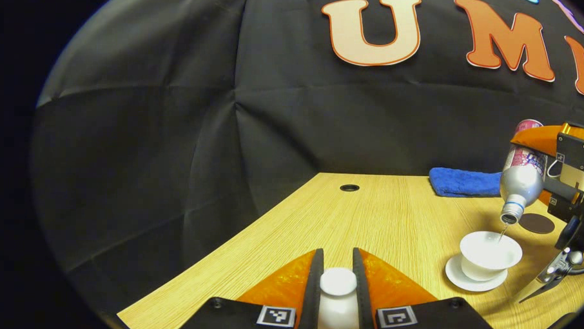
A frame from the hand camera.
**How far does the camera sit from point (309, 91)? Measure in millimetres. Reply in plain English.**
The range from the camera to point (309, 91) is 618mm.

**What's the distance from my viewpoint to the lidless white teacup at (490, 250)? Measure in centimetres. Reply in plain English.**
The distance between the lens and the lidless white teacup at (490, 250) is 13cm.

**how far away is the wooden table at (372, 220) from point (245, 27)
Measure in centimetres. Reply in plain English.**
The distance of point (245, 27) from the wooden table at (372, 220) is about 82cm.

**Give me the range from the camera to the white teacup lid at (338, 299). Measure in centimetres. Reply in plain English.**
From the lens, the white teacup lid at (338, 299) is about 9cm away.

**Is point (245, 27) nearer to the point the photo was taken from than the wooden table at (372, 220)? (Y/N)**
N.

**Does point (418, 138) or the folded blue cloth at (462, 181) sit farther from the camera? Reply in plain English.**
Between point (418, 138) and the folded blue cloth at (462, 181), the more distant from the lens is point (418, 138).

